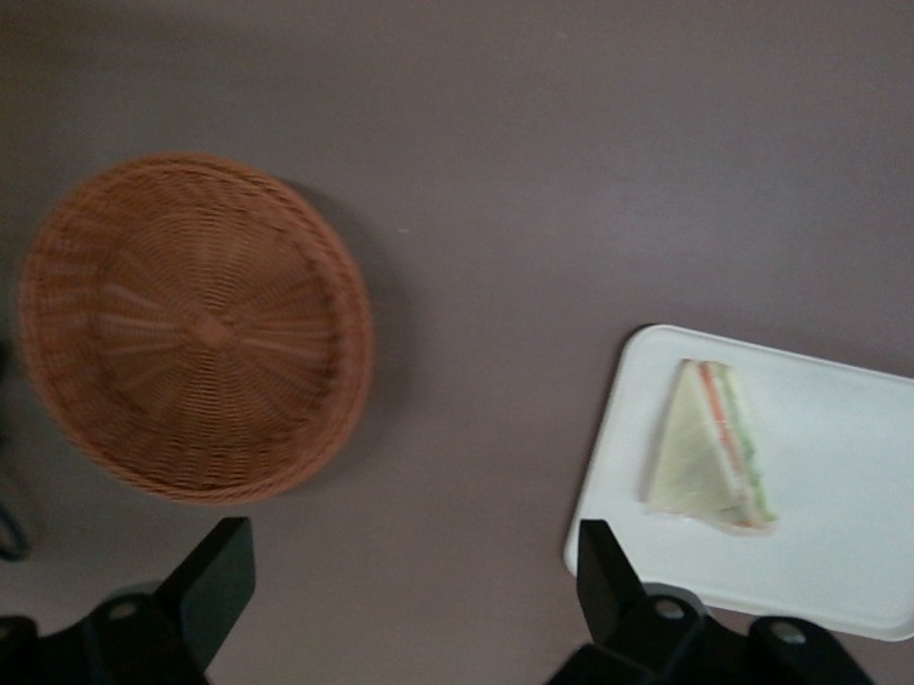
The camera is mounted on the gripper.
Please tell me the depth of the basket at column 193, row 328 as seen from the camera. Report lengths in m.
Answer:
Somewhere near 0.487 m.
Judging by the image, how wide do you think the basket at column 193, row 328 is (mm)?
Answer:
Looks like 290 mm.
